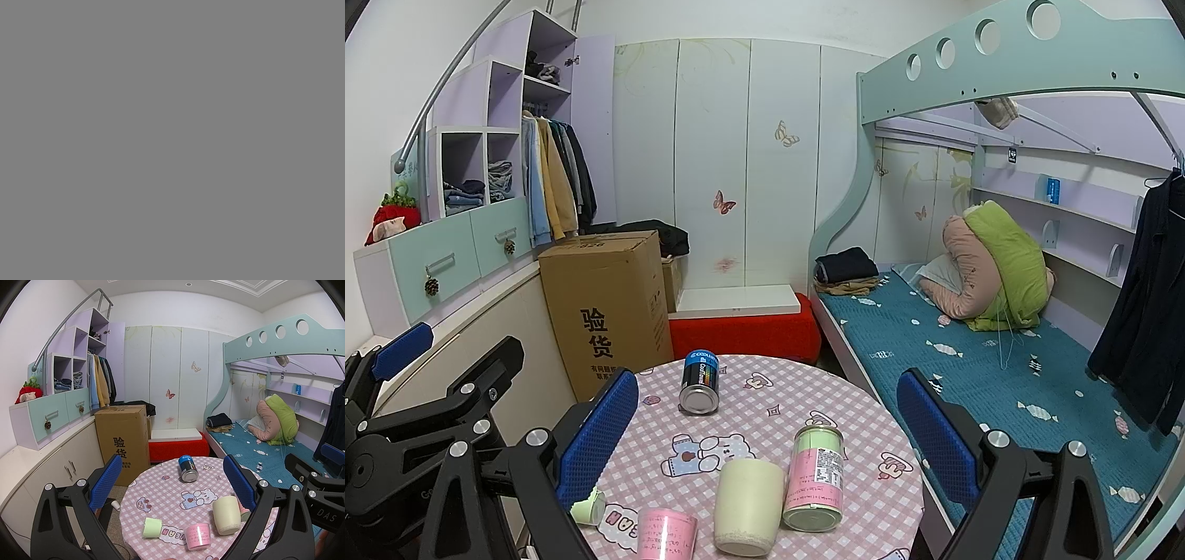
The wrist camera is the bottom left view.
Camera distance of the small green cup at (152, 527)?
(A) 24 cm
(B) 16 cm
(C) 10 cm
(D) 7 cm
A
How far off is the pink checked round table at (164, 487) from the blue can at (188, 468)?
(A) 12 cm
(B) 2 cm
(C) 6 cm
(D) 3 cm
A
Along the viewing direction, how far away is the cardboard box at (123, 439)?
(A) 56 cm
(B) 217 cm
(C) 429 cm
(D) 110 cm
D
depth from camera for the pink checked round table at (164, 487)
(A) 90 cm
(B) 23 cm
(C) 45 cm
C
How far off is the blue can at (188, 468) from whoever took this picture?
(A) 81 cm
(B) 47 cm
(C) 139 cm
B
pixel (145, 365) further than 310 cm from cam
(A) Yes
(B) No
B
